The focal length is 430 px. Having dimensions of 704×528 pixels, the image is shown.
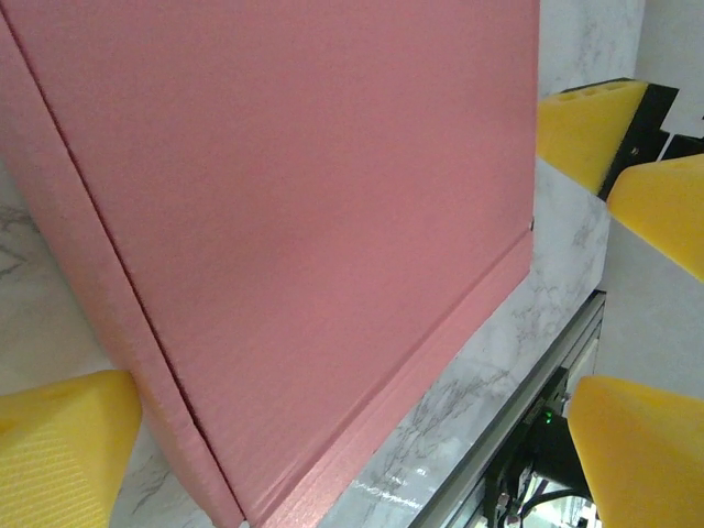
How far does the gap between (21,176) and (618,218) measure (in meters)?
0.15

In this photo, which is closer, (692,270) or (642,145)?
(692,270)

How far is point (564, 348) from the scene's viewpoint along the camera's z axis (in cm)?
50.3

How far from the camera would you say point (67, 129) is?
0.07 meters

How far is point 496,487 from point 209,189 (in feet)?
1.21

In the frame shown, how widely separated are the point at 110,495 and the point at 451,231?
128 millimetres

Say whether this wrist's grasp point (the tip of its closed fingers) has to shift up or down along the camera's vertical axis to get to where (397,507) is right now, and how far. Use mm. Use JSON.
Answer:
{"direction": "down", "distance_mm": 108}

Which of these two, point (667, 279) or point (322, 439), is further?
point (667, 279)

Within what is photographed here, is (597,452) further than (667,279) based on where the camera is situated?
No

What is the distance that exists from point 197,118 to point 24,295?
51mm

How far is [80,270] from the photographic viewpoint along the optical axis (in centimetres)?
8.1

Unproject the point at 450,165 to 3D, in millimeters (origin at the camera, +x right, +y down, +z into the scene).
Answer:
(35, -34, 153)

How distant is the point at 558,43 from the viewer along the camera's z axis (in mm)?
295

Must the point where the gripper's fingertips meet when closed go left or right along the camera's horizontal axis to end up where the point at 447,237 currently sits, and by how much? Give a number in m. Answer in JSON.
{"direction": "right", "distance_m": 0.035}

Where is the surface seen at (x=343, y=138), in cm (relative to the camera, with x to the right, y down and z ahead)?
(-0.2, -3.3, 11.4)

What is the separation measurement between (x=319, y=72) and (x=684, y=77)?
60.7 centimetres

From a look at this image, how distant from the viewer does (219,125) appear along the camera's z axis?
88 mm

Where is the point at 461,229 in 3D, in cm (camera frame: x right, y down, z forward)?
(4.3, -1.3, 16.6)

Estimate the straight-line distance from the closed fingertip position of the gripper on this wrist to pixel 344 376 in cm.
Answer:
3.5

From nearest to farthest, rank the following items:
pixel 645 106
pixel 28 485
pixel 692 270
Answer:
pixel 28 485 → pixel 692 270 → pixel 645 106

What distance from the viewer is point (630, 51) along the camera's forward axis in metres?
0.47

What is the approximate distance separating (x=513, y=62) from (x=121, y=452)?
0.18 metres

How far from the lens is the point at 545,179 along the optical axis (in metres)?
0.33

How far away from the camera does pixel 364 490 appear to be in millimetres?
208

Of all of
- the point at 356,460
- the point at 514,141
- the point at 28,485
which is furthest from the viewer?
the point at 514,141

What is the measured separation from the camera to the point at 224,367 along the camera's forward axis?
9.8 cm

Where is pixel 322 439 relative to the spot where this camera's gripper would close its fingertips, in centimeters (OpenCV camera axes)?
(-0.9, 2.3, 3.3)
